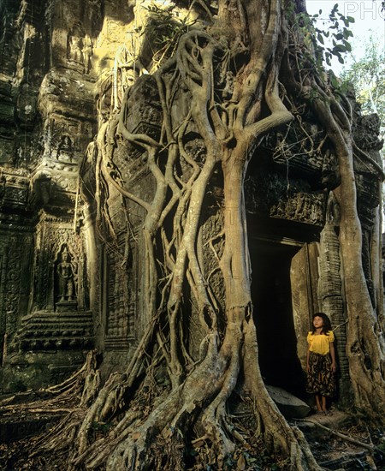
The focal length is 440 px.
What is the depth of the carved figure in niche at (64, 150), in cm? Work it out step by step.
Edge pixels: (67, 135), (63, 161)
True span ≈ 34.2 cm
Span in pixels = √((67 − 63)² + (161 − 135)²) = 26 px
Distance from the camera = focal length × true span / span in pixels = 440 × 34.2 / 26 = 578.8 cm
